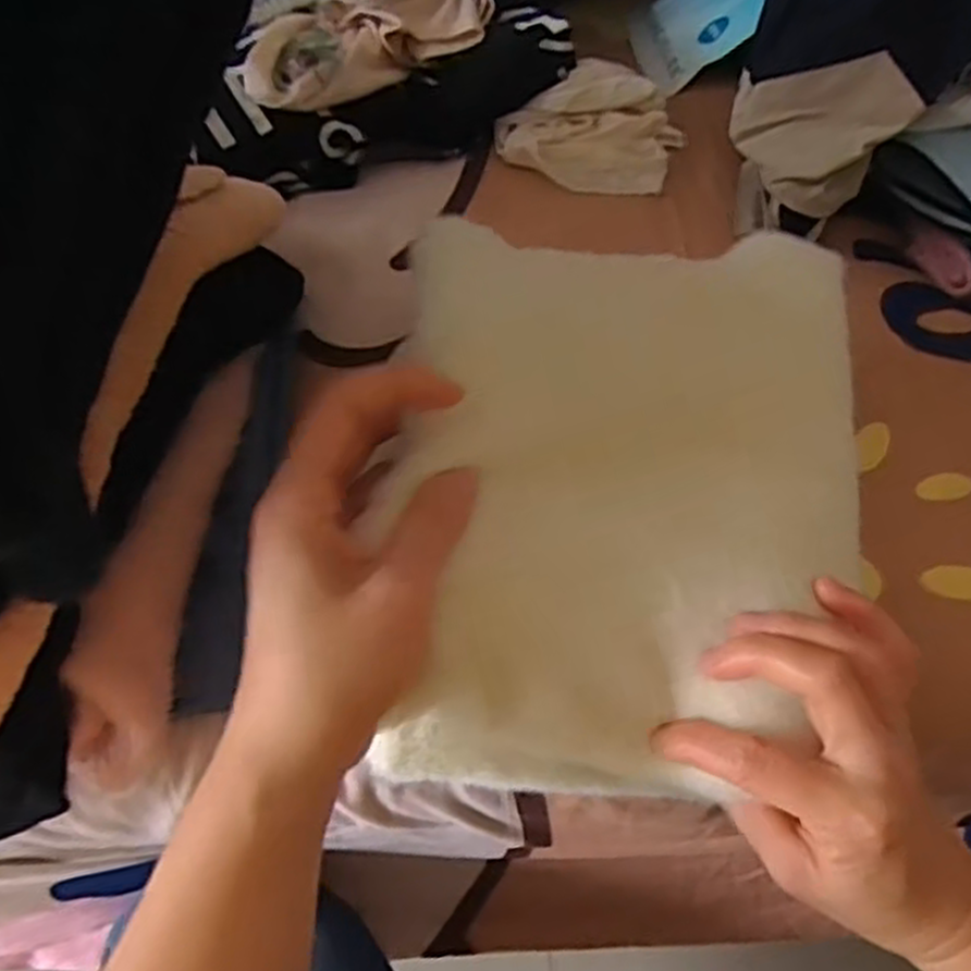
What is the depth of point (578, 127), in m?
0.594
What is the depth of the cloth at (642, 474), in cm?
39.0
